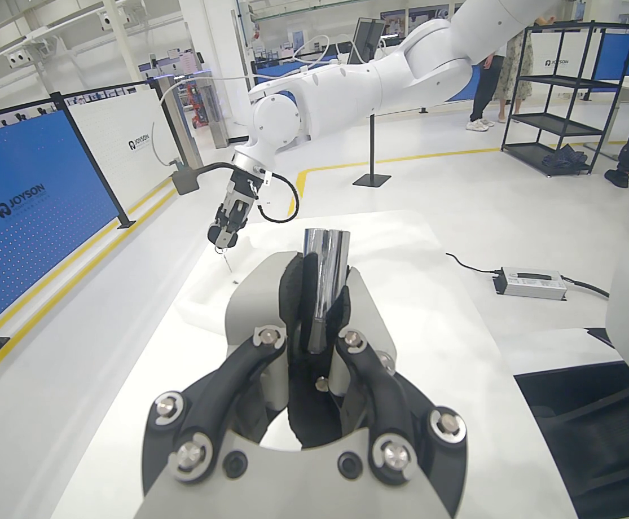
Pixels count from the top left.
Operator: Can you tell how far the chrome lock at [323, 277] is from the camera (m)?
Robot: 0.12 meters
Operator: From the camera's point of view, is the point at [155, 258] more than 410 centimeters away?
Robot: Nope
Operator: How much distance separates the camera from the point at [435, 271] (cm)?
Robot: 56 centimeters
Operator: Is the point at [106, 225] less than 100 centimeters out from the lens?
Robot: Nope
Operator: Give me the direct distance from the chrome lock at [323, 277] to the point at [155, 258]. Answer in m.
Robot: 2.25 meters
